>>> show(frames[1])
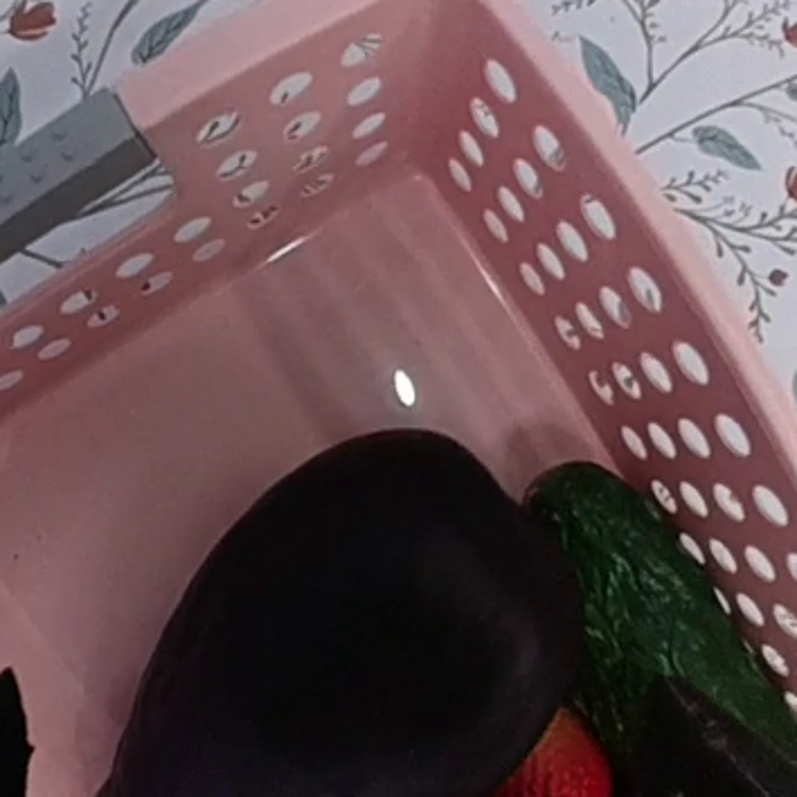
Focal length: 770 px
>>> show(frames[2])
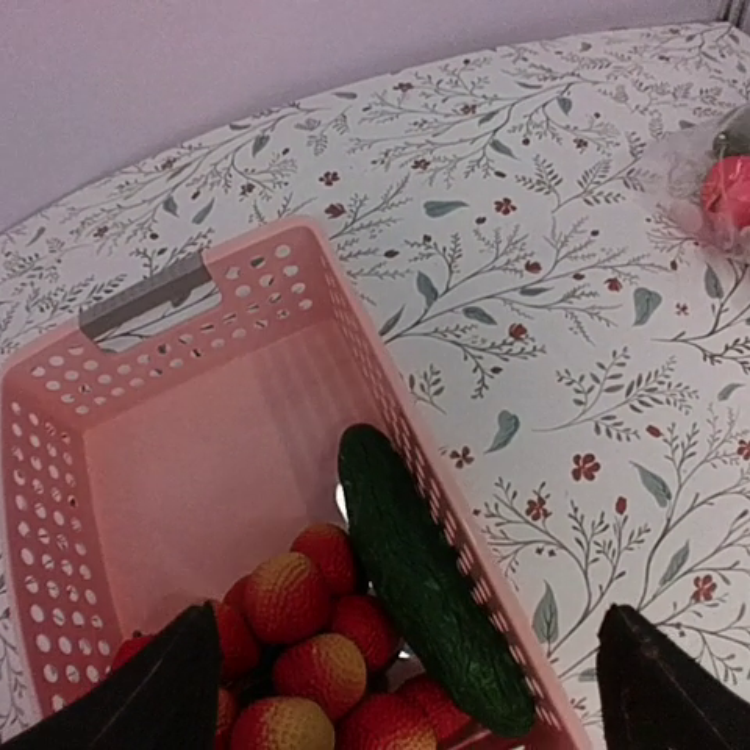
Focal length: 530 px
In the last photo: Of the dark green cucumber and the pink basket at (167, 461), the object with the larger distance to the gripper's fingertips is the pink basket.
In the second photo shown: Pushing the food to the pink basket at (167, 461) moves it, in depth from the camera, farther
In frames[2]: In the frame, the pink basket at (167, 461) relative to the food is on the left.
